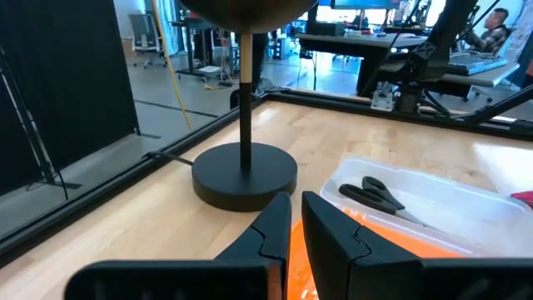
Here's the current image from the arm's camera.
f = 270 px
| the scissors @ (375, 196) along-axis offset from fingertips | 21 centimetres |
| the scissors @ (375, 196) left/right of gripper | right |
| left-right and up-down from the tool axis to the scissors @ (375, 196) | right 13 centimetres, then down 12 centimetres |
